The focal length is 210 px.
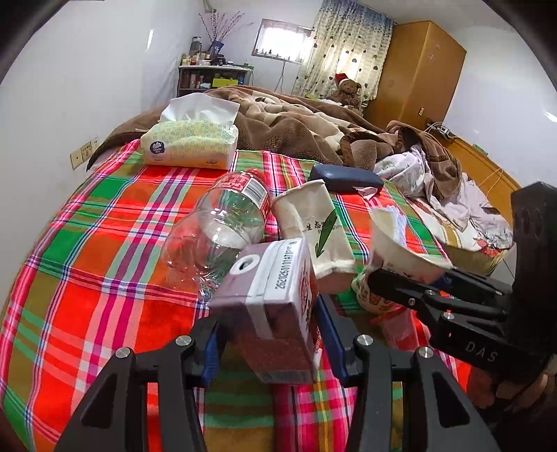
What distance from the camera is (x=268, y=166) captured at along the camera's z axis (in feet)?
1.042

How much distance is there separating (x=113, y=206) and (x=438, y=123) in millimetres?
2354

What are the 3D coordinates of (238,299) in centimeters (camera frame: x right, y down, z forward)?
(-1.5, 2.2, 8.1)

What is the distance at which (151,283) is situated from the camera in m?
0.143

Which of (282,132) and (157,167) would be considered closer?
(157,167)

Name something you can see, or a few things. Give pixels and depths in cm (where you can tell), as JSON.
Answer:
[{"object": "wardrobe", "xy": [414, 69]}, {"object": "small drink carton", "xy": [275, 295], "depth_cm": 7.8}, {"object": "tissue pack", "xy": [191, 142], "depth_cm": 24.9}, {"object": "empty clear plastic bottle", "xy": [223, 222]}, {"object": "flattened paper bag", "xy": [317, 226], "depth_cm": 16.6}]

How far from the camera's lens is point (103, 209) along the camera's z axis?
18.0 centimetres

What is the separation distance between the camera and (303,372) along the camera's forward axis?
9.7 centimetres

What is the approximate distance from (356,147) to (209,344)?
616mm

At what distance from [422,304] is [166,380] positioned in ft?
0.427

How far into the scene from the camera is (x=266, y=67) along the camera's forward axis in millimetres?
1817

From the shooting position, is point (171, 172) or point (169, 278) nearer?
point (169, 278)

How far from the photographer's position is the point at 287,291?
0.078m

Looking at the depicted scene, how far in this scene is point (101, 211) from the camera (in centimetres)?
17.7

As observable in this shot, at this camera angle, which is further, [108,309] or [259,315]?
[108,309]

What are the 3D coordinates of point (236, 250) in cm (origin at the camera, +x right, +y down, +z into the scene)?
(-2.5, 0.4, 13.2)

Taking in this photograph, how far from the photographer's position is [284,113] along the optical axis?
66.6 cm

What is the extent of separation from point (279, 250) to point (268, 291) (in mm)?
27
